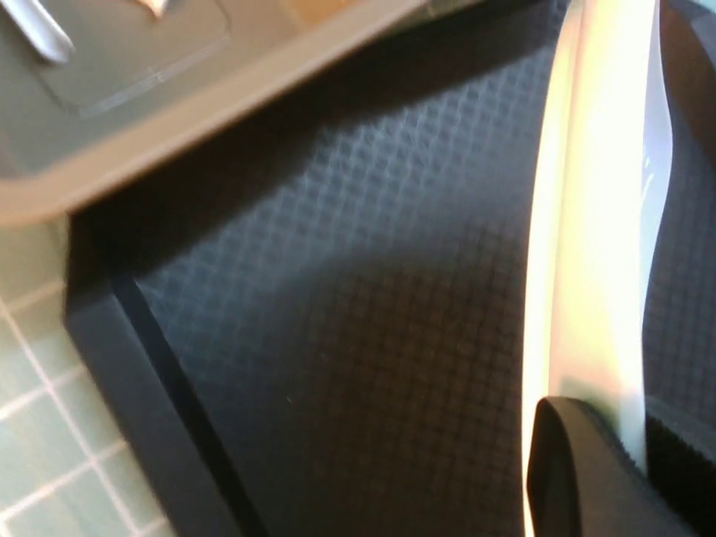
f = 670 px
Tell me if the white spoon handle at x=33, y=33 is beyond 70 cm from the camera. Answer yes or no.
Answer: No.
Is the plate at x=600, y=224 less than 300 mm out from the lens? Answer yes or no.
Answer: Yes.
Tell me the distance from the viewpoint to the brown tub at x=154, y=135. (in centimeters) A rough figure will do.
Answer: Approximately 24 cm.
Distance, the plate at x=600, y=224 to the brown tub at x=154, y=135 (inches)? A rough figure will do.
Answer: Approximately 7 in.
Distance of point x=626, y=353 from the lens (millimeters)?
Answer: Approximately 104 mm.
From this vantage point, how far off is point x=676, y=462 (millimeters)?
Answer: Approximately 95 mm.
